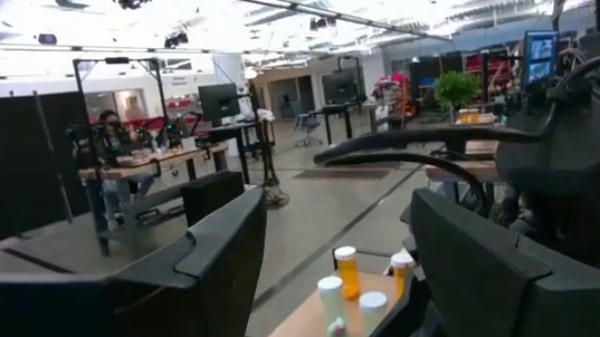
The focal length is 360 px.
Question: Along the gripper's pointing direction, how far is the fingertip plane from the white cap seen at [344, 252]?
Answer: 28.1 centimetres

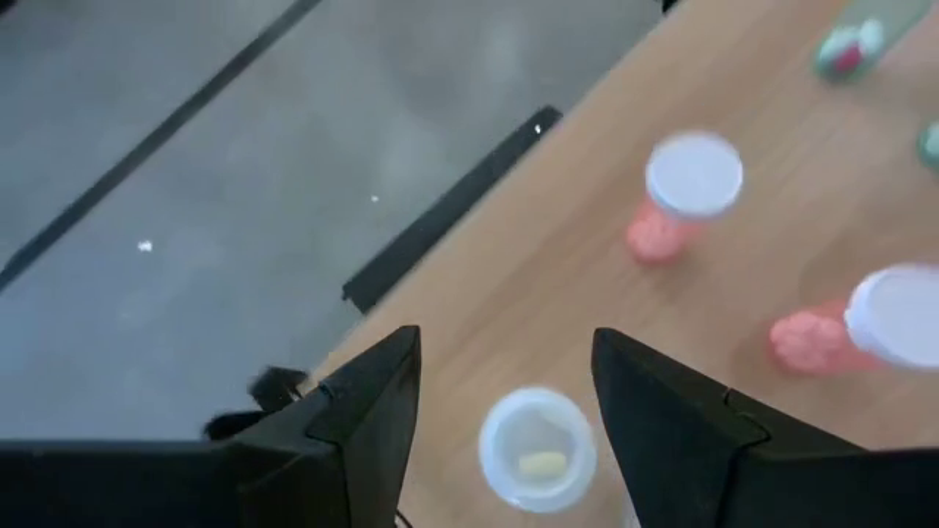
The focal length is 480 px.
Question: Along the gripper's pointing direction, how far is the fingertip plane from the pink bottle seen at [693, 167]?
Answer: 4.3 centimetres

